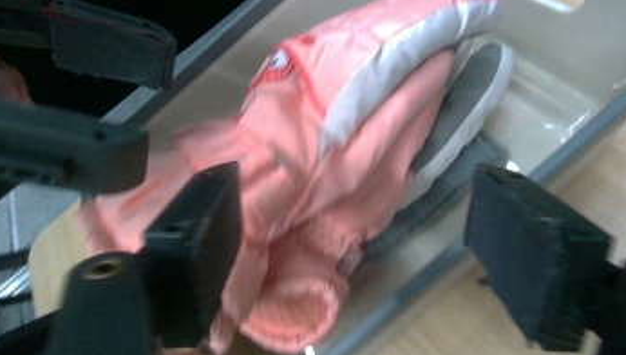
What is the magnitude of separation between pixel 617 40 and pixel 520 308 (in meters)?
0.171

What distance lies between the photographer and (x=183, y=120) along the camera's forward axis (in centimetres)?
26.0

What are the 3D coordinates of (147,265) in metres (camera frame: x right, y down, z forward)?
(-0.029, 0.016, 0.069)

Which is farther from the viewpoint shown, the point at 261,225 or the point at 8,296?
the point at 8,296

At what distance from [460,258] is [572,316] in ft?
0.218

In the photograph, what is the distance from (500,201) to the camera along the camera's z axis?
0.086 meters

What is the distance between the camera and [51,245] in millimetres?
356

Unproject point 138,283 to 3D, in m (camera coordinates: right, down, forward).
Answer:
(-0.028, 0.017, 0.064)

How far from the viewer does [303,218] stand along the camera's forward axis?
0.152 m

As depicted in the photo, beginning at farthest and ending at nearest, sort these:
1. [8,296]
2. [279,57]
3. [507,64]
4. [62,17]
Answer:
[8,296] → [507,64] → [279,57] → [62,17]

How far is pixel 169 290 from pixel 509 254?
68mm

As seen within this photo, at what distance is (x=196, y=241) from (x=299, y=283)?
93 millimetres

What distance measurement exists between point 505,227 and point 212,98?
21.7 cm

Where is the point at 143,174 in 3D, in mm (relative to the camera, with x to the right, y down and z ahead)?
(-48, -1, 111)

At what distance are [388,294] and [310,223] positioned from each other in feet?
0.293

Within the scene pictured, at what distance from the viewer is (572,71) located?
218 millimetres

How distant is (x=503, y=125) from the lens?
0.236m

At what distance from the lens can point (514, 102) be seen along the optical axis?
23.9 centimetres

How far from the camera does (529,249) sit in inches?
2.97

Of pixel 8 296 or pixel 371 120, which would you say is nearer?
pixel 371 120

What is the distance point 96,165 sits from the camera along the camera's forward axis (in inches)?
3.99

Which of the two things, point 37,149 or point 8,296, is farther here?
point 8,296

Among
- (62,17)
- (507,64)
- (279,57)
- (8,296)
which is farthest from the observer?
(8,296)
